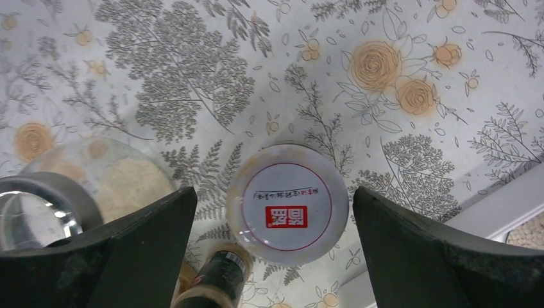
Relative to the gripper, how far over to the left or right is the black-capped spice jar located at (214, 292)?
Left by 1.4 inches

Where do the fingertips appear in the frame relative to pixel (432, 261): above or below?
Above

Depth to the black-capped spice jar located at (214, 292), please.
About 6.6 inches

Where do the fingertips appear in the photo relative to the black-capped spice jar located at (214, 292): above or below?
Above

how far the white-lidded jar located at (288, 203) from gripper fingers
About 0.7 inches

